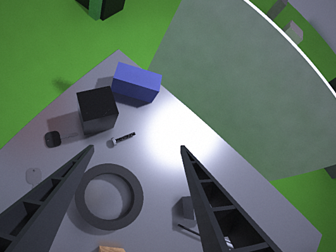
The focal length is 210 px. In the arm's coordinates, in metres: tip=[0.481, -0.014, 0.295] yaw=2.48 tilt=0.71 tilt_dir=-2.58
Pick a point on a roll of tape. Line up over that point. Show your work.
Roll of tape: at (134, 201)
Going straight down, the gripper lands at: (109, 175)
Gap right in the image ≈ 0.038 m
Gap up in the image ≈ -0.041 m
Image right, in the arm's axes = (cos(yaw), sin(yaw)) = (cos(2.48), sin(2.48)) = (-0.789, 0.614)
Image up, in the arm's axes = (-sin(yaw), cos(yaw)) = (-0.614, -0.789)
Move = gap right · image right + gap up · image up = 0.038 · (-0.789, 0.614) + (-0.041) · (-0.614, -0.789) = (-0.005, 0.056) m
New position = tip + move = (0.481, -0.014) + (-0.005, 0.056) = (0.476, 0.042) m
Distance to move = √((-0.005)² + 0.056²) = 0.056 m
Lined up before the move (within 0.02 m)? 0.056 ≥ 0.02, so no
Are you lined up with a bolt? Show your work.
Bolt: at (121, 139)
Going straight down, the gripper lands at: (109, 175)
Gap right in the image ≈ 0.018 m
Gap up in the image ≈ 0.061 m
Image right, in the arm's axes = (cos(yaw), sin(yaw)) = (cos(2.48), sin(2.48)) = (-0.789, 0.614)
Image up, in the arm's axes = (-sin(yaw), cos(yaw)) = (-0.614, -0.789)
Move = gap right · image right + gap up · image up = 0.018 · (-0.789, 0.614) + 0.061 · (-0.614, -0.789) = (-0.052, -0.037) m
New position = tip + move = (0.481, -0.014) + (-0.052, -0.037) = (0.429, -0.051) m
Distance to move = √((-0.052)² + (-0.037)²) = 0.064 m
Lined up (within 0.02 m)? 0.064 ≥ 0.02, so no
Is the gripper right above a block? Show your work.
Block: at (97, 109)
Going straight down, the gripper lands at: (109, 175)
Gap right in the image ≈ -0.028 m
Gap up in the image ≈ 0.083 m
Image right, in the arm's axes = (cos(yaw), sin(yaw)) = (cos(2.48), sin(2.48)) = (-0.789, 0.614)
Image up, in the arm's axes = (-sin(yaw), cos(yaw)) = (-0.614, -0.789)
Move = gap right · image right + gap up · image up = -0.028 · (-0.789, 0.614) + 0.083 · (-0.614, -0.789) = (-0.029, -0.083) m
New position = tip + move = (0.481, -0.014) + (-0.029, -0.083) = (0.452, -0.097) m
Distance to move = √((-0.029)² + (-0.083)²) = 0.088 m
Lined up (within 0.02 m)? 0.088 ≥ 0.02, so no
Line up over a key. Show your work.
Key: at (56, 138)
Going straight down, the gripper lands at: (109, 175)
Gap right in the image ≈ -0.091 m
Gap up in the image ≈ 0.052 m
Image right, in the arm's axes = (cos(yaw), sin(yaw)) = (cos(2.48), sin(2.48)) = (-0.789, 0.614)
Image up, in the arm's axes = (-sin(yaw), cos(yaw)) = (-0.614, -0.789)
Move = gap right · image right + gap up · image up = -0.091 · (-0.789, 0.614) + 0.052 · (-0.614, -0.789) = (0.040, -0.097) m
New position = tip + move = (0.481, -0.014) + (0.040, -0.097) = (0.521, -0.111) m
Distance to move = √(0.040² + (-0.097)²) = 0.105 m
Lined up before the move (within 0.02 m)? 0.105 ≥ 0.02, so no
